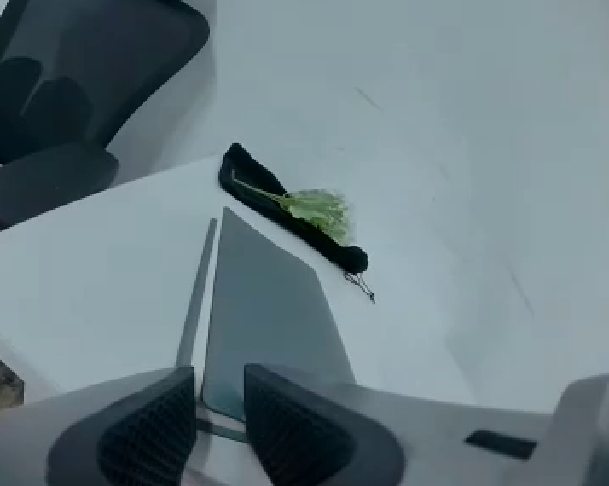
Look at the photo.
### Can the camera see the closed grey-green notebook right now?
Yes

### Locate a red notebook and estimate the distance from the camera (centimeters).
Not in this picture

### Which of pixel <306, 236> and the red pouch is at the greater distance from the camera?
Not in frame

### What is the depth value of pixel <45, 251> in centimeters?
~9.2 cm

